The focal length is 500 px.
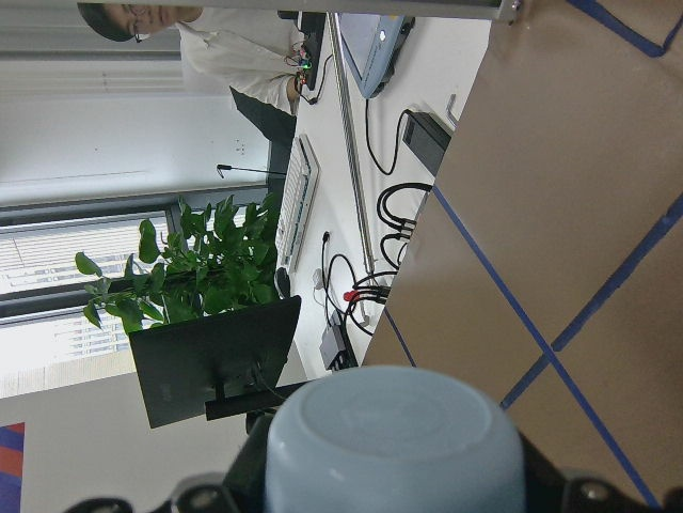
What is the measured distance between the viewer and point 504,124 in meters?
0.47

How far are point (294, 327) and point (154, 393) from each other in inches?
12.89

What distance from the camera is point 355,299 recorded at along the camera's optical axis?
2.988 feet

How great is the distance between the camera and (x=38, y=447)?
2258 mm

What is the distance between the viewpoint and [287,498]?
10.9 centimetres

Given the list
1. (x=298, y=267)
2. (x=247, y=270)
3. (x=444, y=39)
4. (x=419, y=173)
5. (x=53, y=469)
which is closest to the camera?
(x=444, y=39)

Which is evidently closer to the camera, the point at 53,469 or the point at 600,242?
the point at 600,242

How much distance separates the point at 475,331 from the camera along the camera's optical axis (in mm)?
560

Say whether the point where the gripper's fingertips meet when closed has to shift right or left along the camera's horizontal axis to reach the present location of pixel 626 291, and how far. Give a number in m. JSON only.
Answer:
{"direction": "right", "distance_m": 0.202}

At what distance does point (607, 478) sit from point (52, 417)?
102.21 inches

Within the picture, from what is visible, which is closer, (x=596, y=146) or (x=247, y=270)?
(x=596, y=146)

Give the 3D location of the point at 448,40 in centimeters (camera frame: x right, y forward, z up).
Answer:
(13.7, 65.0, 28.3)

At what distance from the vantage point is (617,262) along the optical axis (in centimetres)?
37.8

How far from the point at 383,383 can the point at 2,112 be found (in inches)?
150.45

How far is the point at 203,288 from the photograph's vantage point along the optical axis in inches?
117.39

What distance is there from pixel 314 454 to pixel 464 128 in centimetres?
47.0

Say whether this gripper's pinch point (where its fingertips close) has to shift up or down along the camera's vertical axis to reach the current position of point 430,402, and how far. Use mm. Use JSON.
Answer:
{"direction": "up", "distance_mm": 20}

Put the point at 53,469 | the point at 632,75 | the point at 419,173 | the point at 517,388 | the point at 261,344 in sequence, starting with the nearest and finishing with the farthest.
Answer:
the point at 632,75 → the point at 517,388 → the point at 419,173 → the point at 261,344 → the point at 53,469

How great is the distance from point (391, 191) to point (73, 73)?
124.60 inches

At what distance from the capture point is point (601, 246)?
389 millimetres

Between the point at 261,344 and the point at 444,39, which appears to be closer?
the point at 444,39

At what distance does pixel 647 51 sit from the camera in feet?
1.09

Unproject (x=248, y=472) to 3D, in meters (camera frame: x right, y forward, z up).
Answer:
(-0.023, 0.119, -0.052)

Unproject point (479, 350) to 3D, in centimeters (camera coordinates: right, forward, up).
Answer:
(15.2, 55.6, -10.5)

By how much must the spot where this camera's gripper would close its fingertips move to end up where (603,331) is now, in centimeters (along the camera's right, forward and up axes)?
(19.7, 23.8, -0.3)

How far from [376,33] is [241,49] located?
835 mm

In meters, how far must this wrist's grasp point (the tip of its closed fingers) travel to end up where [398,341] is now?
0.59
